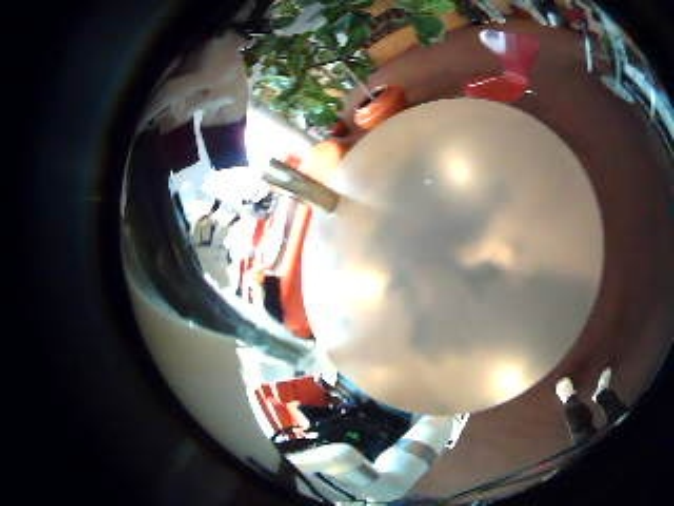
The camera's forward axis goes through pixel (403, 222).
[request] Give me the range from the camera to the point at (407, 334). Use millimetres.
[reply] Roughly 273 millimetres.
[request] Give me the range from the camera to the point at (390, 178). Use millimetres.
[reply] Roughly 441 millimetres.
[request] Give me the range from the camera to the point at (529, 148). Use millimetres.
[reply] Roughly 243 millimetres.
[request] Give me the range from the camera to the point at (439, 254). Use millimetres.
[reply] Roughly 297 millimetres.
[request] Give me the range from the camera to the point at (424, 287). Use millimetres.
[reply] Roughly 290 millimetres.
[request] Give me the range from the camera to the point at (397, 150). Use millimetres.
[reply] Roughly 463 millimetres.
